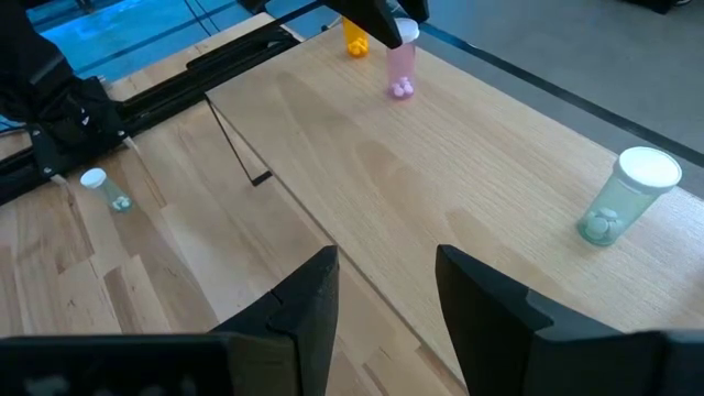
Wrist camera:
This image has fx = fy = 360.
Reaching the pink bottle seen at (x=402, y=64) means the fingers travel 1.0 inches to the right, 2.3 inches up and 9.0 inches forward.
The side-to-side move that centers the gripper on the teal bottle seen at (x=622, y=200) is 5.0 inches to the right.
The forward distance from the fingertips along the gripper's axis to the teal bottle seen at (x=622, y=200) is 3.1 inches.
